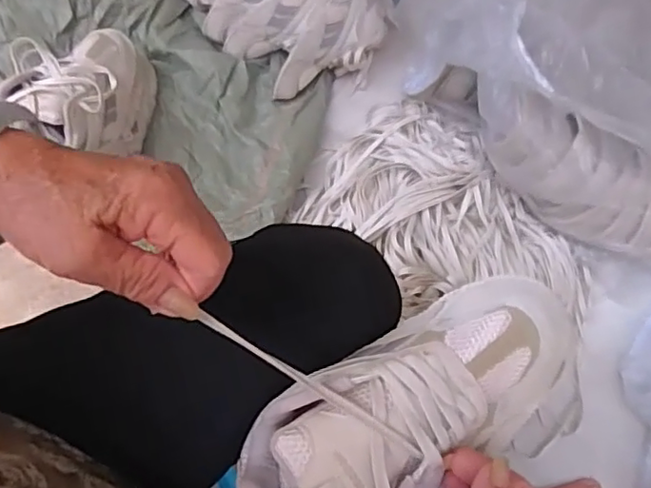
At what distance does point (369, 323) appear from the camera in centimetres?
38.2

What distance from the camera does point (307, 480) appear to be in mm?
305

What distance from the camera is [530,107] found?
62.9 cm

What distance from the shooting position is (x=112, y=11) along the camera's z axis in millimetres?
918

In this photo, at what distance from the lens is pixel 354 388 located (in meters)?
0.327

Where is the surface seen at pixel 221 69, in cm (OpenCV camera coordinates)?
(-15.1, -25.4, 89.4)

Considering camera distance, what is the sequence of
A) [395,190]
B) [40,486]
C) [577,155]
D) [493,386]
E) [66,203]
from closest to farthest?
1. [66,203]
2. [40,486]
3. [493,386]
4. [577,155]
5. [395,190]

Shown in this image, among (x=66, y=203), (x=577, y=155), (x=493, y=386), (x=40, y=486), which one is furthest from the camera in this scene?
(x=577, y=155)

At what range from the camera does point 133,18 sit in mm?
918

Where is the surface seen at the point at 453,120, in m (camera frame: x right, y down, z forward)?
(0.191, -0.182, 0.874)

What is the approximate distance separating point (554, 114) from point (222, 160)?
0.478 metres

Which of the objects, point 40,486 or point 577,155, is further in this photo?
point 577,155

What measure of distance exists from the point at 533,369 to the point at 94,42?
28.49 inches

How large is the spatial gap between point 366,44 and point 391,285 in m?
0.552

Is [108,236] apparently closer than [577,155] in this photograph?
Yes

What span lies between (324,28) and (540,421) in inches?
23.76

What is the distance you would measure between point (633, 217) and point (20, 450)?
671 mm

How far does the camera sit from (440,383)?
0.331 meters

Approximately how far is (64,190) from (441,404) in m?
0.219

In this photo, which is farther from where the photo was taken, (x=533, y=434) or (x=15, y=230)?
(x=533, y=434)

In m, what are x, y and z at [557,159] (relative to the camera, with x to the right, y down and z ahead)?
(0.268, -0.097, 0.672)

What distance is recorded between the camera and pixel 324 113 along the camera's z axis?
903 millimetres

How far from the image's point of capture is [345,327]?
14.81 inches
